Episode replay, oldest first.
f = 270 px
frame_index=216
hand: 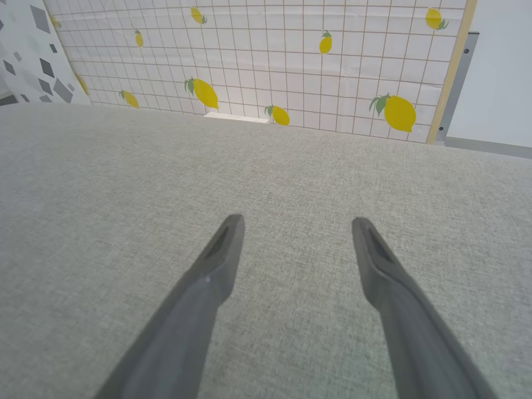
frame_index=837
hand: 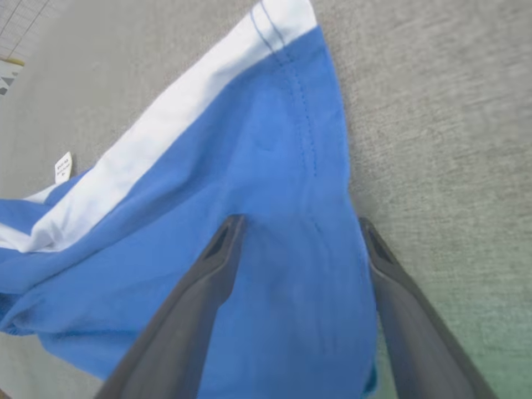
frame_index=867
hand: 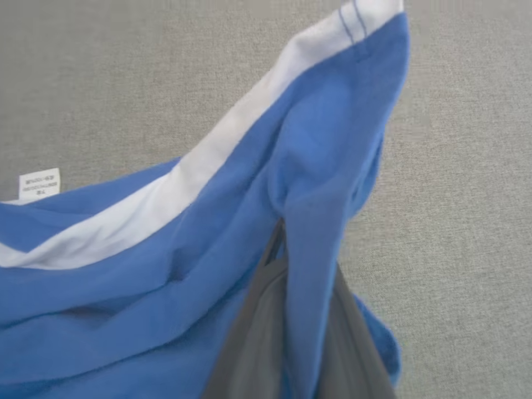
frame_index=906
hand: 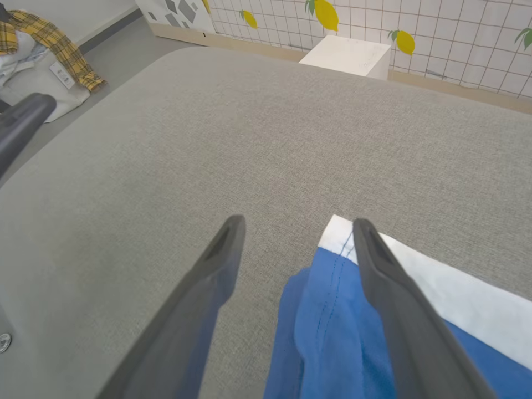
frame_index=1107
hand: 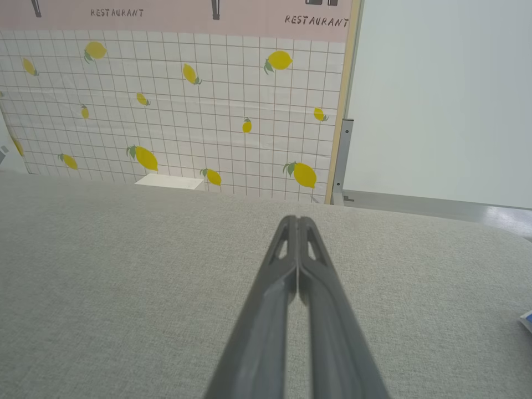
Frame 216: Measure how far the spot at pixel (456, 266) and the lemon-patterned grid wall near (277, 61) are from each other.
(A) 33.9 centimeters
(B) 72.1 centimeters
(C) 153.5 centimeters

B

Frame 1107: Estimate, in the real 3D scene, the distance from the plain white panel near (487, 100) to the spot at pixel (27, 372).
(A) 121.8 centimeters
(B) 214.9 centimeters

A

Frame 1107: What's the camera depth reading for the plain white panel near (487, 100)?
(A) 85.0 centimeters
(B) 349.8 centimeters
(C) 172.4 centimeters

A

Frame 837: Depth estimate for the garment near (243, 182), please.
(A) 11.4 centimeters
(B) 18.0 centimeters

A

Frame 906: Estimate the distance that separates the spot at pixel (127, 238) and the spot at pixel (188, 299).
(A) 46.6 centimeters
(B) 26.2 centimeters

B

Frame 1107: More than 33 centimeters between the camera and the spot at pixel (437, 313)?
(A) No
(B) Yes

A

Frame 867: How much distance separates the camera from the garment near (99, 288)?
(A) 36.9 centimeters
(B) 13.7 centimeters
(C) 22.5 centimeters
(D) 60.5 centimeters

B

